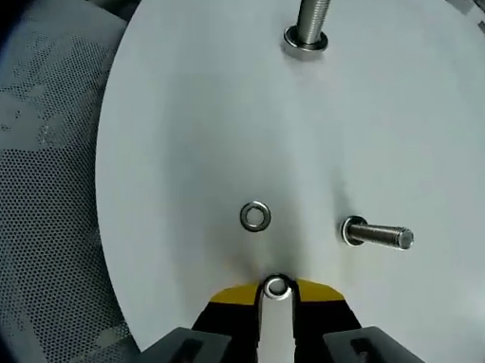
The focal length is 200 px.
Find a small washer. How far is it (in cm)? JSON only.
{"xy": [258, 206], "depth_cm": 12.8}
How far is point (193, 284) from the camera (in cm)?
12.2
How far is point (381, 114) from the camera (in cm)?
13.7
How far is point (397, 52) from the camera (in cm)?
14.6
